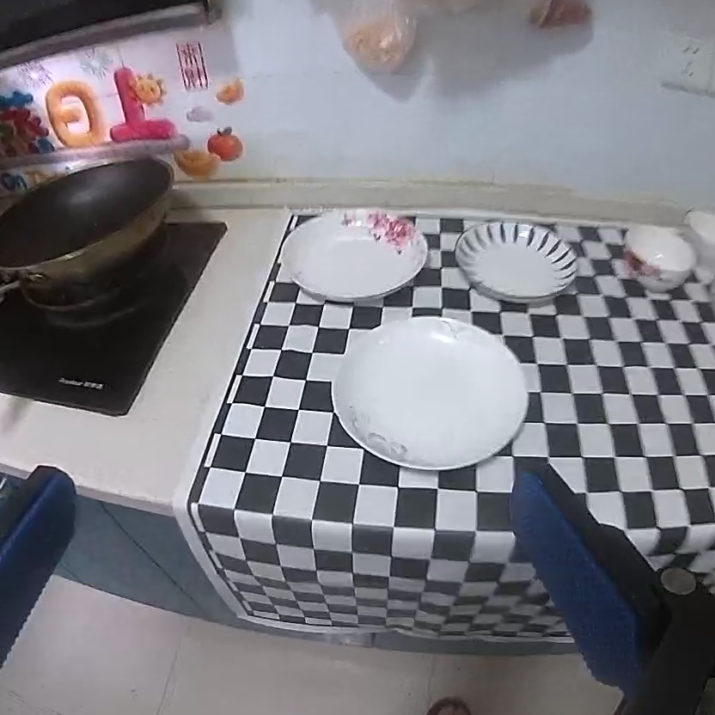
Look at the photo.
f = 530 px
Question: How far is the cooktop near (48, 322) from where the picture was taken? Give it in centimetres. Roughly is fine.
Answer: 77

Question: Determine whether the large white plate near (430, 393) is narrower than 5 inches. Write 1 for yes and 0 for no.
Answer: 0

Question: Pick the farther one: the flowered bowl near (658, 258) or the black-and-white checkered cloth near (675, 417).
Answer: flowered bowl

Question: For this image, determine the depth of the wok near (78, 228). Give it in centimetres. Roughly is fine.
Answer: 81

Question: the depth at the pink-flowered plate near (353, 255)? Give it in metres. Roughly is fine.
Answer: 0.81

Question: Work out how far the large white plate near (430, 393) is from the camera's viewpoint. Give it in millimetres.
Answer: 598

